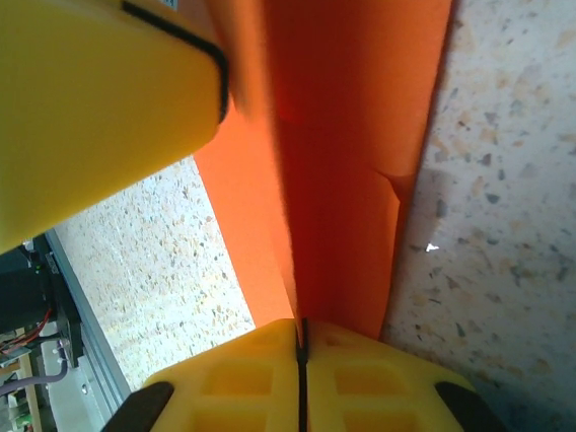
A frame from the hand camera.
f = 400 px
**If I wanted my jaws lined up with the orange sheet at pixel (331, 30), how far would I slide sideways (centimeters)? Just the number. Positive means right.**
+0.5

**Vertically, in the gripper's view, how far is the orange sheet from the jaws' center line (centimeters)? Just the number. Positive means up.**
+6.7

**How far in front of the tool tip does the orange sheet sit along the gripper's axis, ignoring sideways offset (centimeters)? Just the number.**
1.1

